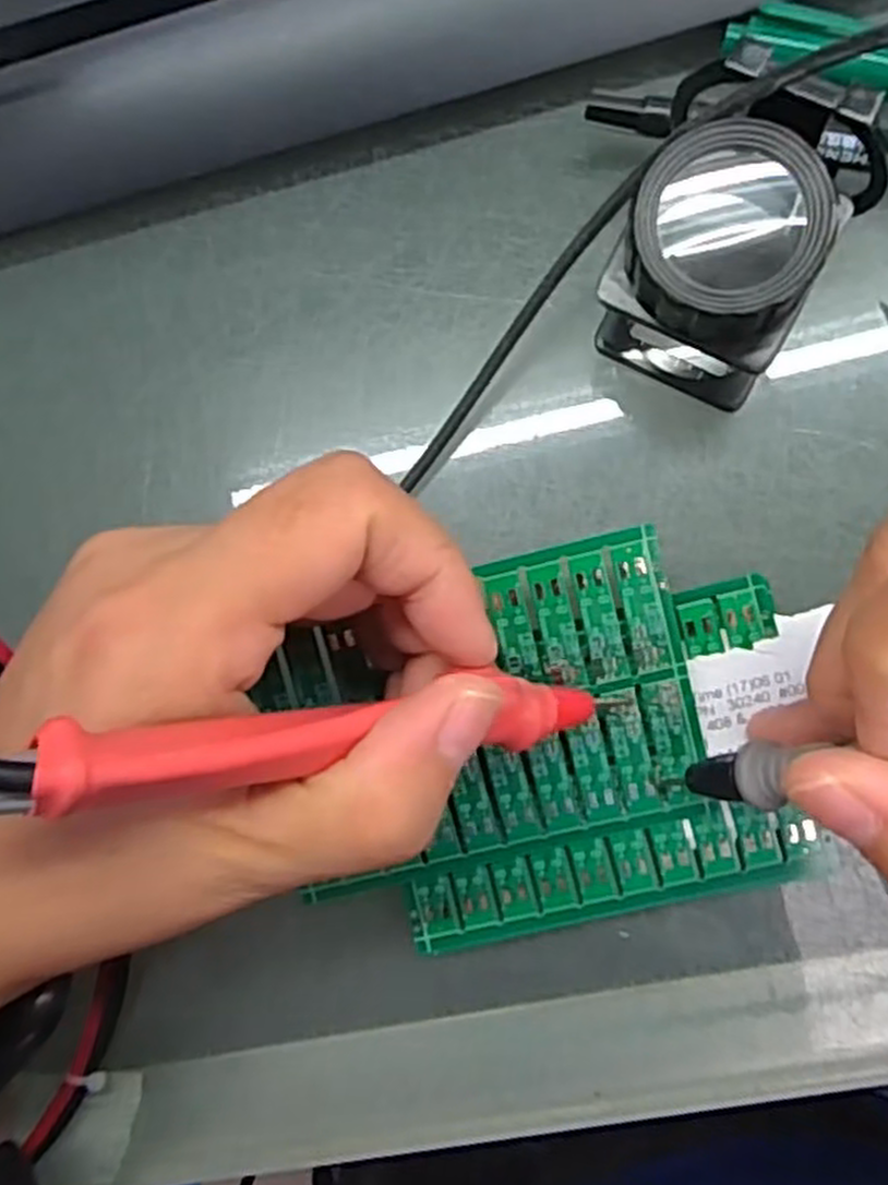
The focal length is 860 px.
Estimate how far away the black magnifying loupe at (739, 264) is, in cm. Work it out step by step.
Edges: (782, 125), (654, 379)
True size ≈ 6.2 cm
Size in the image = √((782 - 654)² + (379 - 125)²) = 284 px
Distance from the camera = focal length · true size / size in the image = 860 · 6.2 / 284 = 18.8 cm
